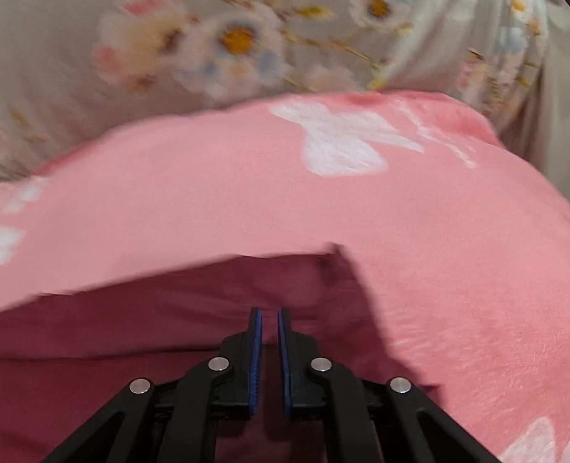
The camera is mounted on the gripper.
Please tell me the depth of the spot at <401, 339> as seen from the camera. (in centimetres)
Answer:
15.5 centimetres, roughly.
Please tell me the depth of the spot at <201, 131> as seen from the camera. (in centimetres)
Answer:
38.7 centimetres, roughly.
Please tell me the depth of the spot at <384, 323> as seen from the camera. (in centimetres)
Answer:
16.5 centimetres, roughly.
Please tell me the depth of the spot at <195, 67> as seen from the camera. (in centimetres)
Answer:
38.8 centimetres, roughly.
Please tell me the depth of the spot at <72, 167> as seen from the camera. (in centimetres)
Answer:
35.8 centimetres, roughly.
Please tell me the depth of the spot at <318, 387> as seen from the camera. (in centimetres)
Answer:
6.7 centimetres, roughly.
